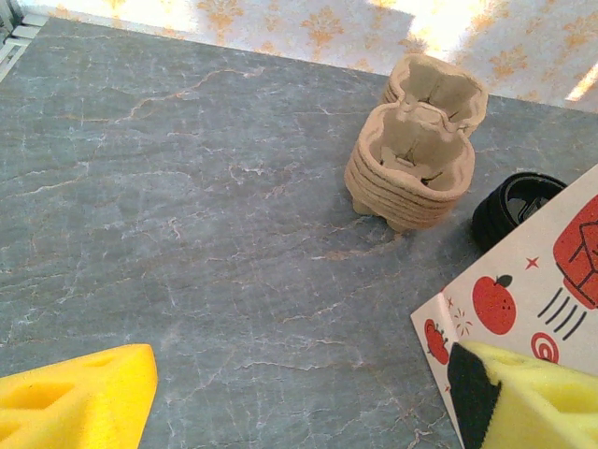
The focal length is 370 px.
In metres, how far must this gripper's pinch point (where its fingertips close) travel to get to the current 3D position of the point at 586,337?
0.160

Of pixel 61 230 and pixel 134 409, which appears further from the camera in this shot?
pixel 61 230

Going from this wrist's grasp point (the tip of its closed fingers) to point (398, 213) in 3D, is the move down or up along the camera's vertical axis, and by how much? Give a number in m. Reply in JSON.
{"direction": "up", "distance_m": 0.045}

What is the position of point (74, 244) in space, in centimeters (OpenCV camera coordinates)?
(-19.4, 1.7, 32.1)

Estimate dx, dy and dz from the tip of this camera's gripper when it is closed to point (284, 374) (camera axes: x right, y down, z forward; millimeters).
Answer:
(-9, 84, 199)

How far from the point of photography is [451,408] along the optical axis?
294 mm

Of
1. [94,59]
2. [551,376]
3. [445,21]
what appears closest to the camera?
[551,376]

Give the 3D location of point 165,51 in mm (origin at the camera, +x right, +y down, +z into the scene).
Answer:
(-170, -229, 482)

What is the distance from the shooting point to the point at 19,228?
320mm

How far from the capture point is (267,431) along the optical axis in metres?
0.269

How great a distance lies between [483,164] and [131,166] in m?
0.421

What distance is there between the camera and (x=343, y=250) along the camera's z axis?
0.364 m

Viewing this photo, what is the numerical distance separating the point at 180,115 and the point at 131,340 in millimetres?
258

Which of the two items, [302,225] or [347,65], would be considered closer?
[302,225]

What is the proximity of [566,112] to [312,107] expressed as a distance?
0.414 m

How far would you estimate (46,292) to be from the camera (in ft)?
0.970

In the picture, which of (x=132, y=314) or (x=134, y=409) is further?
(x=132, y=314)

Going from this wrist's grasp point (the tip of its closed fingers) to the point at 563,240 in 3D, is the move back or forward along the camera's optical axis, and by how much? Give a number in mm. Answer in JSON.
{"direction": "forward", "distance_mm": 87}

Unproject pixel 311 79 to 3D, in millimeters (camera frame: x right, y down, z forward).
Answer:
(24, -201, 504)

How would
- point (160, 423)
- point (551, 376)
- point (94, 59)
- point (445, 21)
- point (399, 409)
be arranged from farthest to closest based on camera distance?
point (445, 21)
point (94, 59)
point (399, 409)
point (160, 423)
point (551, 376)

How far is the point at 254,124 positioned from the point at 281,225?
14.3cm

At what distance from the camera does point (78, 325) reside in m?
0.287

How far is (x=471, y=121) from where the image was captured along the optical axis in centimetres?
37.0

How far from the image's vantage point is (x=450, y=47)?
0.529 m

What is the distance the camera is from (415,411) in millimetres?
294

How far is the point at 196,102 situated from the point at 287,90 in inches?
4.70

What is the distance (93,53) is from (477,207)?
1.619ft
